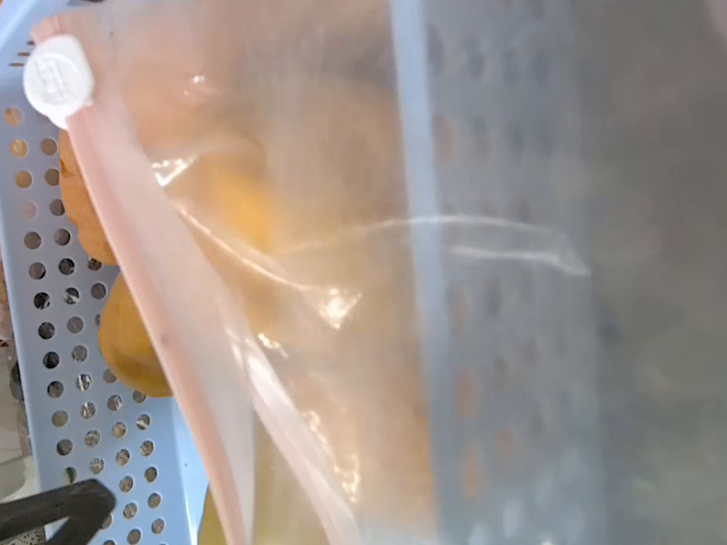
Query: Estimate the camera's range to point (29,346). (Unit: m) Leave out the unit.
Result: 0.269
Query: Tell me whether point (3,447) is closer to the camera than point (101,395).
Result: nope
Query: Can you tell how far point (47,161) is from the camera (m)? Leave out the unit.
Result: 0.275
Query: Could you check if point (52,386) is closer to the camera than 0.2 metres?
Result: nope
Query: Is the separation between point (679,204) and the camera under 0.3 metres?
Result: yep
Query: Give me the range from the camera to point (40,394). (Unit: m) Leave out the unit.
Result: 0.273
